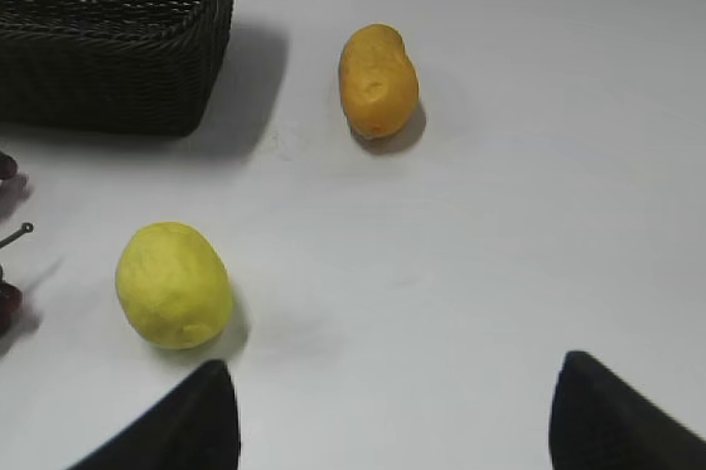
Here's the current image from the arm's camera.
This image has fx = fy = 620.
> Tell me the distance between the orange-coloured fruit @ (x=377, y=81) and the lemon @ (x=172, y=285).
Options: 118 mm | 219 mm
219 mm
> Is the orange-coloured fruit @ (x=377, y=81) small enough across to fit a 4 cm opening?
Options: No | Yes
No
